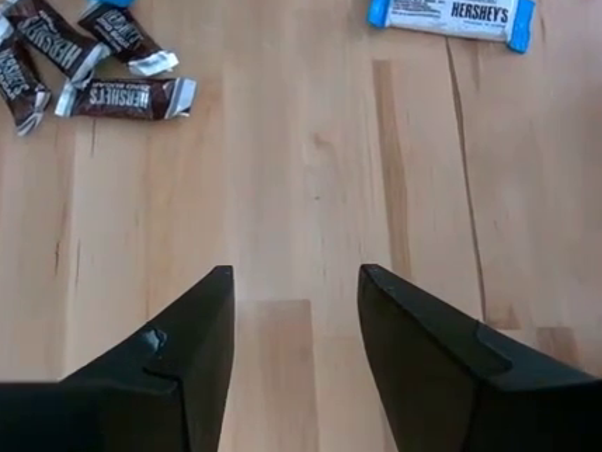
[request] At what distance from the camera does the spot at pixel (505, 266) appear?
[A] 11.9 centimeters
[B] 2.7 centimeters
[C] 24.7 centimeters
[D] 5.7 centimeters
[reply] [C]
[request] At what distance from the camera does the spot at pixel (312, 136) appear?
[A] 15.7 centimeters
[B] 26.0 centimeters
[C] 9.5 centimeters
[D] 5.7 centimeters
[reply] [B]
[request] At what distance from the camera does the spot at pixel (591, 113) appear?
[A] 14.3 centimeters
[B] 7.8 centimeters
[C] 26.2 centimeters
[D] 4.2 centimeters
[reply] [C]
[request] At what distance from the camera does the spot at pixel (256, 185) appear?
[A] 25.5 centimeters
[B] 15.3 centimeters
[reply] [A]
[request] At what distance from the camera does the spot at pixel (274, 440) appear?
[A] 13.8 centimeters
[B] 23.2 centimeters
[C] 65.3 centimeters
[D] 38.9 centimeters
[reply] [B]
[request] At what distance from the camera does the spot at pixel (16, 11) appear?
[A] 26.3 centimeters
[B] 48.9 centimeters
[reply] [A]
